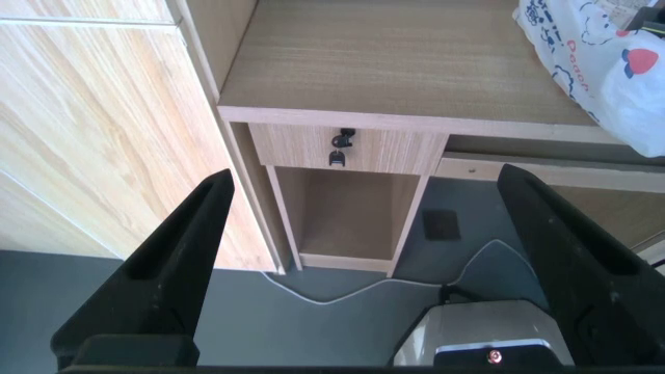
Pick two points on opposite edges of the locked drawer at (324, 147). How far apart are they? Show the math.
Physical span ≈ 27.8 cm
Endpoints: (254, 144), (440, 154)
Span in the image = √((440 - 254)² + (154 - 144)²) = 186 px
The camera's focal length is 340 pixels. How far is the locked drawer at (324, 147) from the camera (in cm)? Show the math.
Distance = focal length × physical span / span in the image = 340 × 27.8 / 186 = 50.8 cm
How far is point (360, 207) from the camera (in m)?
1.013
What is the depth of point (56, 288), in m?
1.018
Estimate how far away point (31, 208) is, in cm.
75.7
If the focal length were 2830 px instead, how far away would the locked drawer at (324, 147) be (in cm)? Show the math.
Distance = focal length × physical span / span in the image = 2830 × 27.8 / 186 = 423.0 cm
